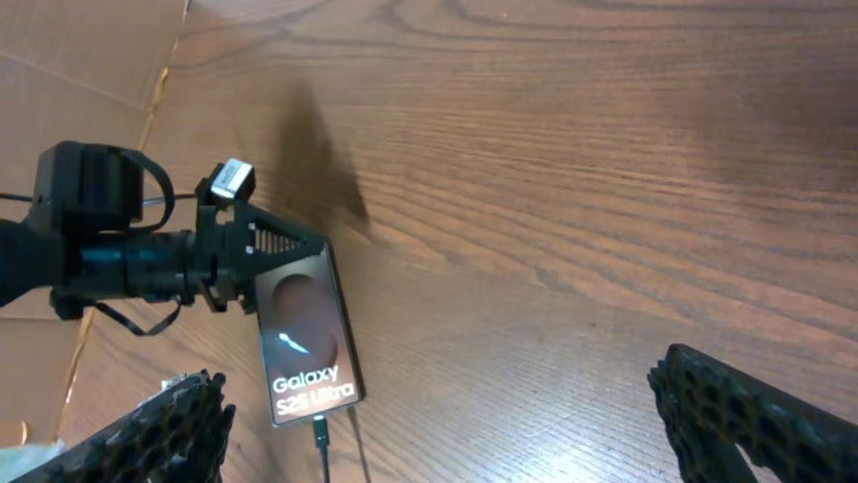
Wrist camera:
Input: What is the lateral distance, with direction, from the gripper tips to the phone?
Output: left 112 mm
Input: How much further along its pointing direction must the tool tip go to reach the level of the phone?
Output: 255 mm
